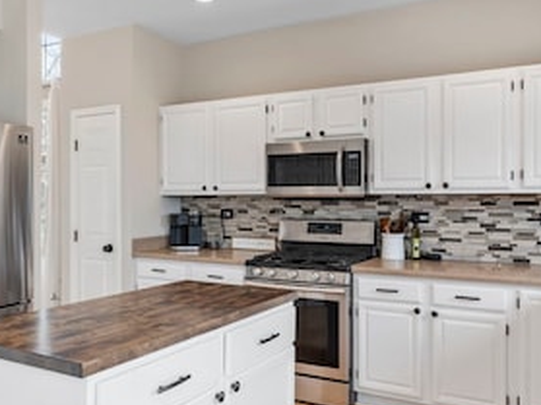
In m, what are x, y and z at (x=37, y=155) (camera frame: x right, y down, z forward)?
(-1.57, -0.31, 3.55)

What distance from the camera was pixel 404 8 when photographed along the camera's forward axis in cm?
399

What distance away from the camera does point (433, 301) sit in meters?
3.25

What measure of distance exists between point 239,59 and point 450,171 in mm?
2140

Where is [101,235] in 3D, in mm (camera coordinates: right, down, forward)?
(-1430, 274, 4488)

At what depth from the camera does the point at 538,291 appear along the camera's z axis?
9.80 feet

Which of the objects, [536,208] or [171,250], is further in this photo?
[171,250]

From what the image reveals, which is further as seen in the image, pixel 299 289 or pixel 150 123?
pixel 150 123

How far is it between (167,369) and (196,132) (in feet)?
9.83

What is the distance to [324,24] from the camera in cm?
432

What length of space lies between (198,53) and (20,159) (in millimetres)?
2185

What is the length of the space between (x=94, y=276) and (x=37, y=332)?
2.96m

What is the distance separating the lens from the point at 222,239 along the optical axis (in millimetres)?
4752

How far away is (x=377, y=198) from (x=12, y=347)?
301 centimetres

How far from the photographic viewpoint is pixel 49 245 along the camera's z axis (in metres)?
5.07

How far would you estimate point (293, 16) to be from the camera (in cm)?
424

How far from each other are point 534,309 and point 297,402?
1598mm

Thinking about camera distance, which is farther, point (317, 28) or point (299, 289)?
point (317, 28)

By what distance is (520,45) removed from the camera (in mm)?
3602

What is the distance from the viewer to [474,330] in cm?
315

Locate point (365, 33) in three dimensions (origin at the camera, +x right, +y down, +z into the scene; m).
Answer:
(0.72, -1.30, 4.14)
